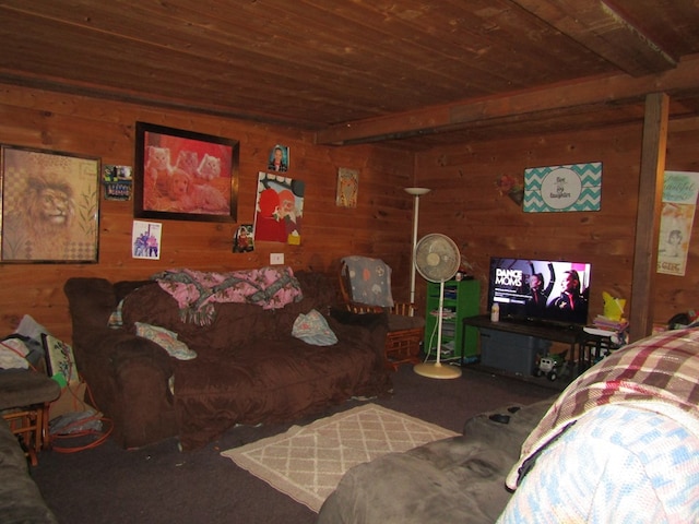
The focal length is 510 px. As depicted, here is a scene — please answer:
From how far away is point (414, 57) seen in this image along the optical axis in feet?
9.47

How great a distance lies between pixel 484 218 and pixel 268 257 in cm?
238

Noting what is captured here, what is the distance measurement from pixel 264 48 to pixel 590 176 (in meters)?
3.34

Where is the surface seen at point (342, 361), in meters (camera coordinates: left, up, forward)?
(0.05, -0.73, 3.75)

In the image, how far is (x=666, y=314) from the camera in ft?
14.1

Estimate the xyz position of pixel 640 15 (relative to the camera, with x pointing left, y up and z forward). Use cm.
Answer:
(-134, 113, 235)

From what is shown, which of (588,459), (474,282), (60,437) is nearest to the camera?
(588,459)

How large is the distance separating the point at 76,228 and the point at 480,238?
12.7 feet

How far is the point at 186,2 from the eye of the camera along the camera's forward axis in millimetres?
2250

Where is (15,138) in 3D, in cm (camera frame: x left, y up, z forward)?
(218, 81, 335)

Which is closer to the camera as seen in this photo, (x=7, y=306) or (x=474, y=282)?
(x=7, y=306)

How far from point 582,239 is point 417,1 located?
3.33 m

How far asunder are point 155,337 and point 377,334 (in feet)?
5.47

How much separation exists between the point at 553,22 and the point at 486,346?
3287 millimetres

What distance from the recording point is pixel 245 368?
10.9ft

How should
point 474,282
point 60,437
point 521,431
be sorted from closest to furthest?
1. point 521,431
2. point 60,437
3. point 474,282

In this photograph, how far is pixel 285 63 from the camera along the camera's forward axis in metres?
3.05

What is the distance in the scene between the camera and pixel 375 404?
12.6 feet

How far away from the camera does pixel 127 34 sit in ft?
8.60

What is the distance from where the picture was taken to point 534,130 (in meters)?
4.89

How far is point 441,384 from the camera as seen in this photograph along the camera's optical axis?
4449mm

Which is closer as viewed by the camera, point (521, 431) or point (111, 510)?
point (521, 431)

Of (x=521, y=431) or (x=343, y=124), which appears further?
(x=343, y=124)
